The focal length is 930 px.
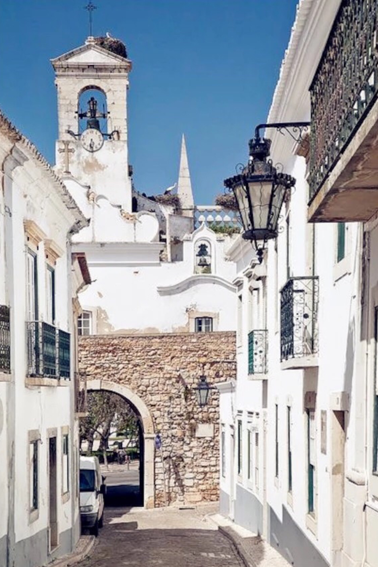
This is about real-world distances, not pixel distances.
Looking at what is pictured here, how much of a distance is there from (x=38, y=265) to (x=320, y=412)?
4.45 metres

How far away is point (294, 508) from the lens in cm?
1176

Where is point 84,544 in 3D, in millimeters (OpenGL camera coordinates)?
(-1792, -4491, -16011)

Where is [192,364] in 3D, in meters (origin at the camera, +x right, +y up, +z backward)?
(0.08, -2.19, -25.30)

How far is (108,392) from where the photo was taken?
2630cm

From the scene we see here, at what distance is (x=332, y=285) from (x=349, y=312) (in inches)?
37.0

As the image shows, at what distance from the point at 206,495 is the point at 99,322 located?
24.7 ft

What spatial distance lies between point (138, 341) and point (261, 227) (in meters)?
18.1

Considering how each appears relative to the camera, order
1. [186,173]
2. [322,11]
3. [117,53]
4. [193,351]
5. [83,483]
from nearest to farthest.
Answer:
[322,11], [83,483], [193,351], [117,53], [186,173]

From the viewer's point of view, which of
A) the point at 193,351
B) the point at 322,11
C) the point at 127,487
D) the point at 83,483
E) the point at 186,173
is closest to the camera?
the point at 322,11

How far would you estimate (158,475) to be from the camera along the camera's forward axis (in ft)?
82.9

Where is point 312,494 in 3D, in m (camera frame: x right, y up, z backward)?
(1.41, -2.40, -10.61)

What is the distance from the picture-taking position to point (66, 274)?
581 inches

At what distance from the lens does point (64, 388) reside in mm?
14618

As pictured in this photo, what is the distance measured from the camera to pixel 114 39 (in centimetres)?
4148

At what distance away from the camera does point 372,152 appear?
531 cm

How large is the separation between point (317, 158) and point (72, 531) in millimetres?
9905

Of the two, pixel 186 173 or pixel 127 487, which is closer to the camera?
pixel 127 487

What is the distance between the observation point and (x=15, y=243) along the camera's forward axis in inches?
412

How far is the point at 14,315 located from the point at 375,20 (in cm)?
616

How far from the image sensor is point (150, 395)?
83.5ft

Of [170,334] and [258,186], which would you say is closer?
[258,186]

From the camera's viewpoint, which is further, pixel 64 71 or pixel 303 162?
pixel 64 71
